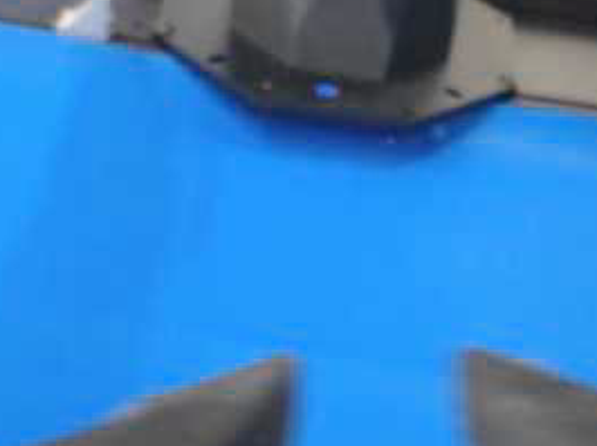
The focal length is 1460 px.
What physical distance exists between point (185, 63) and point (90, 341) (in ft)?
0.757

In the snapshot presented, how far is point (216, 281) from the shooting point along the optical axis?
647mm

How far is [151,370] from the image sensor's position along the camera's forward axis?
1.948 feet

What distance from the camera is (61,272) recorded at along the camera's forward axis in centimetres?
63.9

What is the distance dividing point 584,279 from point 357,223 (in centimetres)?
11.1

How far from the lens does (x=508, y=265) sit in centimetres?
68.2

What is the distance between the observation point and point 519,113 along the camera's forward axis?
2.619 feet

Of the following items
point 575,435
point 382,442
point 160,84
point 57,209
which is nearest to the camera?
point 575,435

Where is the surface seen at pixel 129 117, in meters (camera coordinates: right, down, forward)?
(-0.085, -0.053, 0.745)

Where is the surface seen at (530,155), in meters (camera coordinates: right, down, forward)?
(0.122, -0.035, 0.762)

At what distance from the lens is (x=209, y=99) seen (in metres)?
0.768

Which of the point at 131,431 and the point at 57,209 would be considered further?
the point at 57,209

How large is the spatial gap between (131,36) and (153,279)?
213 mm

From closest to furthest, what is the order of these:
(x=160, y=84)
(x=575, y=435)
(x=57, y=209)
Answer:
(x=575, y=435), (x=57, y=209), (x=160, y=84)

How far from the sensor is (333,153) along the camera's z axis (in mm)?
743

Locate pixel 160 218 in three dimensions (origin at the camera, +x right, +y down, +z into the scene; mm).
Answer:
(-63, -2, 679)

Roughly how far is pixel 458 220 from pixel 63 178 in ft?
0.620

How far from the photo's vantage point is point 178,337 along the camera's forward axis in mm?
613

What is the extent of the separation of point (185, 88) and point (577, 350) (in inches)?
10.30

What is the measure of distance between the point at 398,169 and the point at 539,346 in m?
0.142

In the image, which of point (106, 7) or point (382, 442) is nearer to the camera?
point (382, 442)

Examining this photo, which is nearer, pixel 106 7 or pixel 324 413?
pixel 324 413

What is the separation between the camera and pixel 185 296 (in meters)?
0.635
